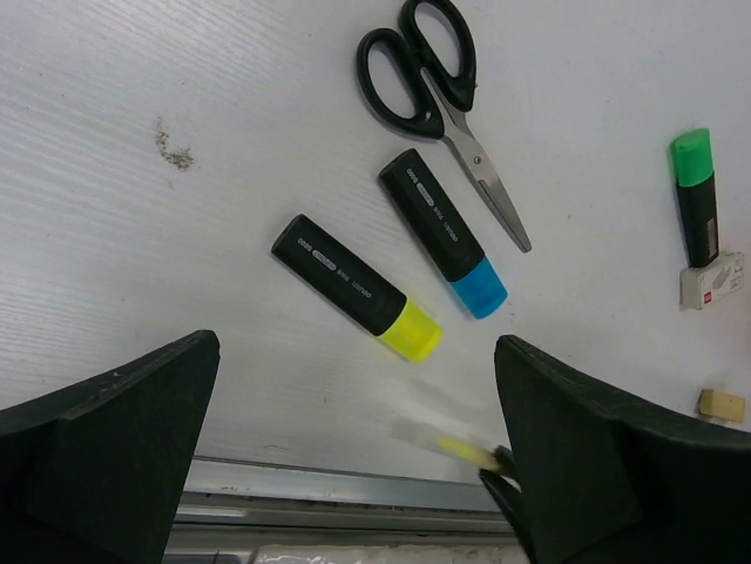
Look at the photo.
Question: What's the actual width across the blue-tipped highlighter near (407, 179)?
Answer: About 1.0 inches

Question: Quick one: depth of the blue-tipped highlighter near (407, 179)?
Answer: About 9.1 inches

